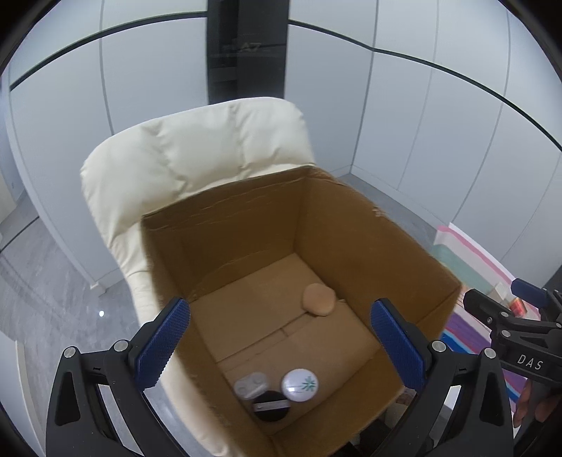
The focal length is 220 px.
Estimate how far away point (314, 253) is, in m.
0.427
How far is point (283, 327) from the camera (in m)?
0.362
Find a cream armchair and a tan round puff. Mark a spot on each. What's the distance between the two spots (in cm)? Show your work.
Cream armchair: pixel (183, 165), depth ~ 37.7 cm
Tan round puff: pixel (318, 300), depth ~ 38.3 cm
Difference across the image ~ 36.5 cm
Depth difference = 38.3 - 37.7 = 0.6 cm
Straight-line distance = sqrt(difference across the image**2 + depth difference**2) = sqrt(36.5**2 + 0.6**2) = 36.5 cm
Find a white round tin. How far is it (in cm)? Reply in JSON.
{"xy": [300, 384], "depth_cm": 27.5}
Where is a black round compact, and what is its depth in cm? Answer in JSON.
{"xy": [271, 408], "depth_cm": 24.8}
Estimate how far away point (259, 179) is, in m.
0.304
